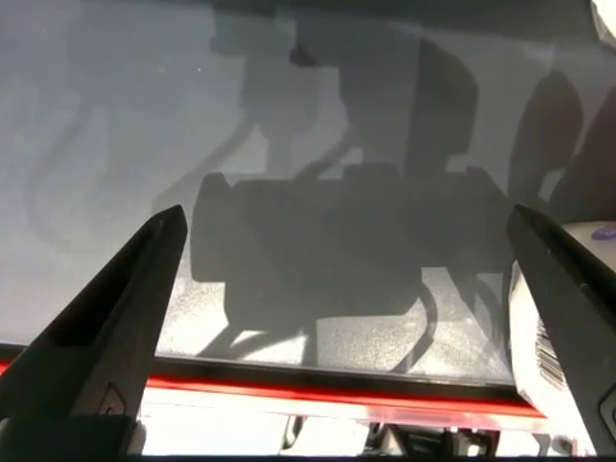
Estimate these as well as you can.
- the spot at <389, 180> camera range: 15.6cm
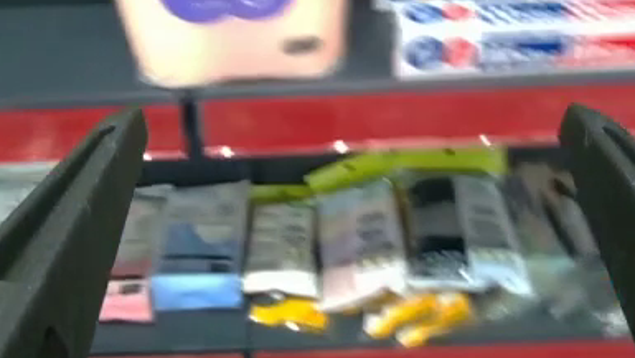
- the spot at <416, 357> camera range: 68.8cm
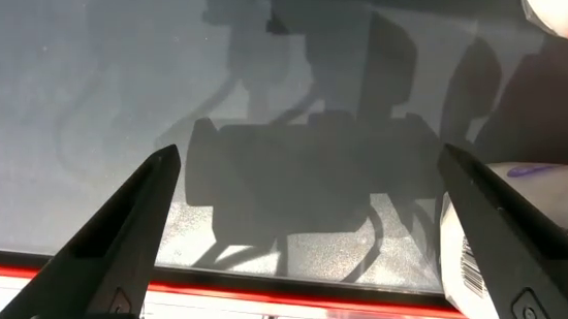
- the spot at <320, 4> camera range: 15.6cm
